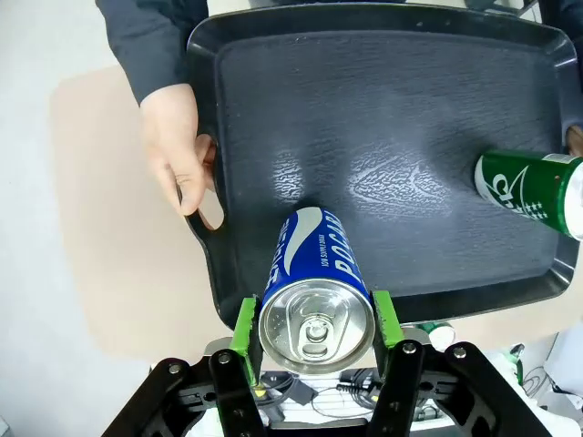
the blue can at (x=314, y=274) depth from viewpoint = 0.13 metres
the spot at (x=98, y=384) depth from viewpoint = 1.66 metres
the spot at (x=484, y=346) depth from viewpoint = 0.59 metres
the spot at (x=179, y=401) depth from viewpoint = 0.10 metres
